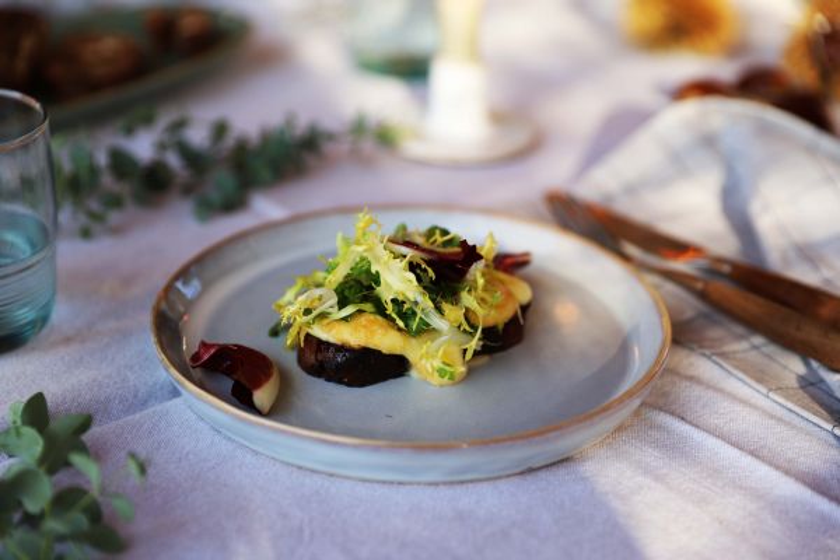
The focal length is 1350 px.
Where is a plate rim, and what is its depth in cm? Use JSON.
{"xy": [394, 443], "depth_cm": 51.2}
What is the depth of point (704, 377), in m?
0.618
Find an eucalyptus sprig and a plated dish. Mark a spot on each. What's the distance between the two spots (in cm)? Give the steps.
Eucalyptus sprig: at (193, 164), depth ≈ 80.8 cm
Plated dish: at (413, 416), depth ≈ 56.1 cm
Gap in the image plane ≈ 18.3 cm
Depth gap = 80.8 - 56.1 = 24.7 cm
Straight-line distance = sqrt(gap in the image plane^2 + depth gap^2) = sqrt(18.3^2 + 24.7^2) = 30.7 cm
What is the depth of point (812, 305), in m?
0.646
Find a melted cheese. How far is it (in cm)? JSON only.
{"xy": [422, 343], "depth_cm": 57.7}
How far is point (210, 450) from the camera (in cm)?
55.0
